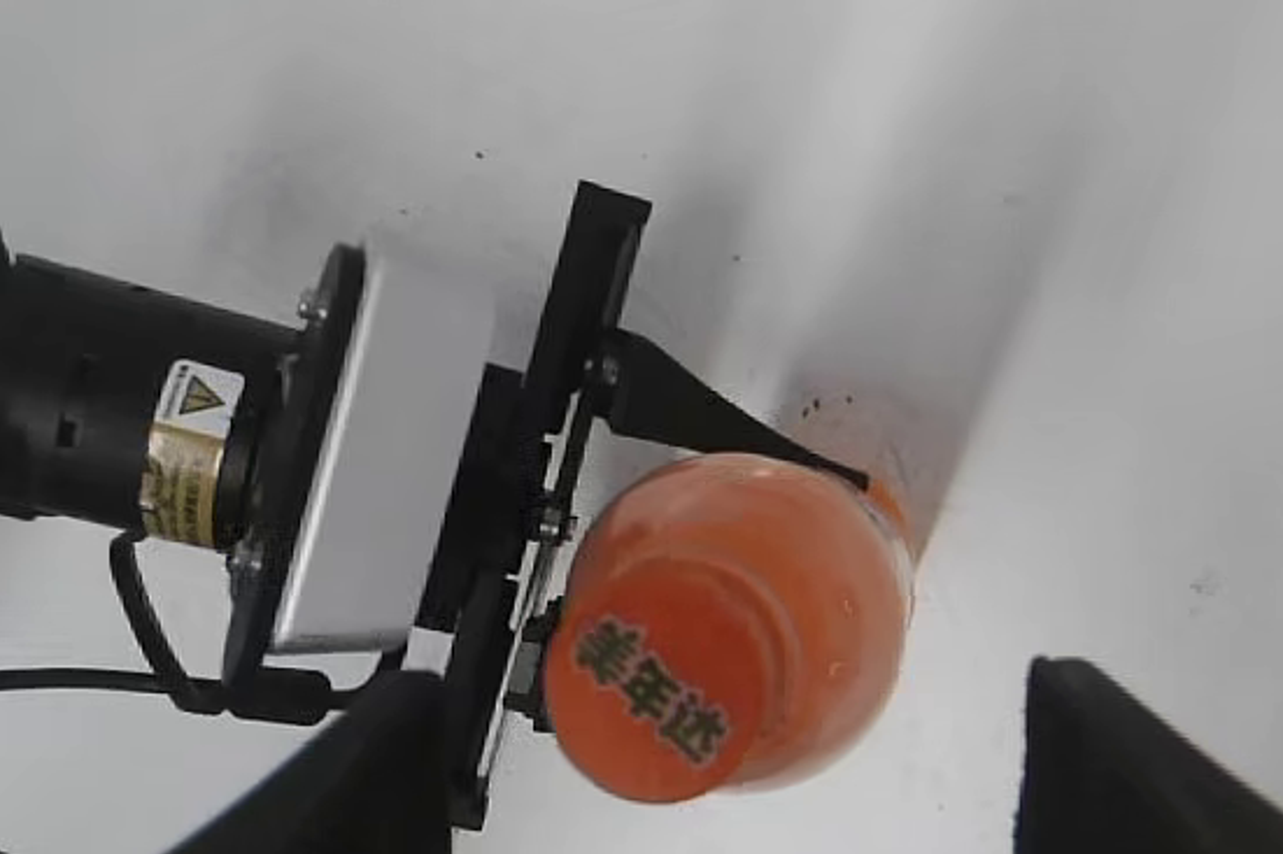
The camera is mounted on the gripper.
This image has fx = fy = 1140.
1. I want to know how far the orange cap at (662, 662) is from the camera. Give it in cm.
14.1 cm or so.
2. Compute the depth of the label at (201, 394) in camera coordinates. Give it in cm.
24.9 cm or so.
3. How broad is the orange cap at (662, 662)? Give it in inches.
I'd put it at 1.2 in.
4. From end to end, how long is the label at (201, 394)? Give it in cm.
I'd say 4.0 cm.
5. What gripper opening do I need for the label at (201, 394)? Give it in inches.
0.6 in or so.
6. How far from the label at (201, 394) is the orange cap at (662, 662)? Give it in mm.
About 158 mm.
